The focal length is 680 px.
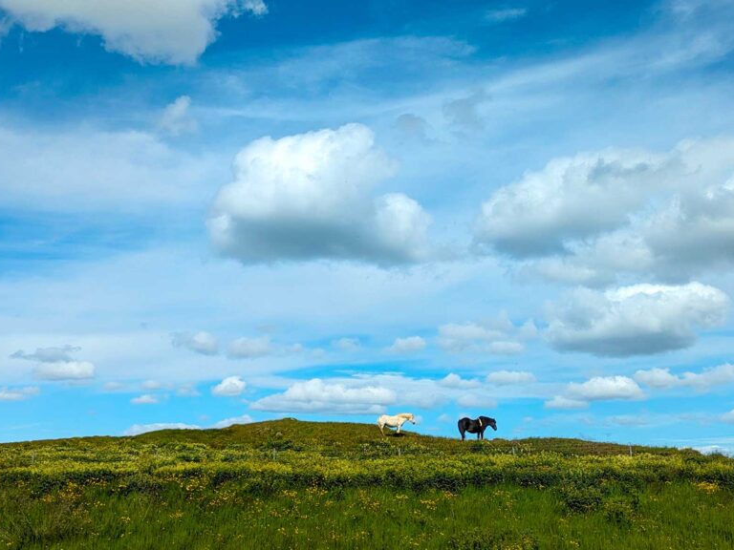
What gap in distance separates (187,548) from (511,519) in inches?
445

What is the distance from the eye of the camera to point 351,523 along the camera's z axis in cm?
2372

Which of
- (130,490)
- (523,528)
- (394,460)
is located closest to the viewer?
(523,528)

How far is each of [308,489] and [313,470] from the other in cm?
345

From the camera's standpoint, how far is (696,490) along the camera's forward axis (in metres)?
29.1

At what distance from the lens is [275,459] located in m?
39.3

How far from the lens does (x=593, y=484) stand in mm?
30026

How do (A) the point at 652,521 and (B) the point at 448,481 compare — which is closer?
(A) the point at 652,521

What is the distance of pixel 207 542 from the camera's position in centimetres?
2116

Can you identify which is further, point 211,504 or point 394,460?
point 394,460

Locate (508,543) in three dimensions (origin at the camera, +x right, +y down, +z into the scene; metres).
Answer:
(4.35, 8.34, 21.25)

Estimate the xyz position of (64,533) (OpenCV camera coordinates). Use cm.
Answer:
(-993, 852, 2178)

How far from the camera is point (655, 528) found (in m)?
23.8

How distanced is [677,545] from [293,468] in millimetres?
16867

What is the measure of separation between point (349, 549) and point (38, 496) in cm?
1447

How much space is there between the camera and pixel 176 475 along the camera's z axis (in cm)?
3062

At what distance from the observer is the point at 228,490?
2786 centimetres

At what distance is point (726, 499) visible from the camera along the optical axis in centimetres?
2785

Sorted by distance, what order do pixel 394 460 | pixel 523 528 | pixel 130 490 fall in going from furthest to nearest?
pixel 394 460 → pixel 130 490 → pixel 523 528

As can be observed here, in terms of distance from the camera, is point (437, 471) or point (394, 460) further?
point (394, 460)

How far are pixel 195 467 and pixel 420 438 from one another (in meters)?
31.8

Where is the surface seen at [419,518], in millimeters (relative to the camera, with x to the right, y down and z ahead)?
(1821, 8680, 24189)

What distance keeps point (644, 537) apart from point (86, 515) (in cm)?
1901
